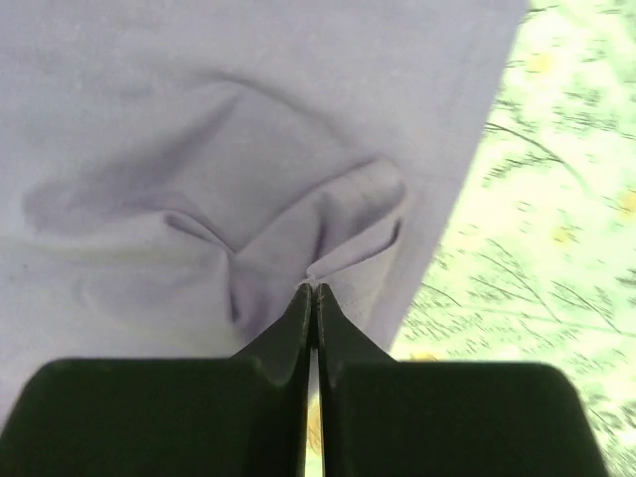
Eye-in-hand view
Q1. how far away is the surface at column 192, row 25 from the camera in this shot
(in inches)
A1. 6.6 inches.

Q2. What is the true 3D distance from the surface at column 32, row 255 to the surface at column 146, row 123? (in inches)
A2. They're about 3.3 inches apart.

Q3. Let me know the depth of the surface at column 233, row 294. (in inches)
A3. I'd say 7.4 inches.

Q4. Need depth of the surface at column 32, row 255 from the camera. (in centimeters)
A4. 18.0 centimeters from the camera.

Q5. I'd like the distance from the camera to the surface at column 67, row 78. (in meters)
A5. Roughly 0.167 meters.

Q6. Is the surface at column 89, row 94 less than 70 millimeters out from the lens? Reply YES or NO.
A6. NO.

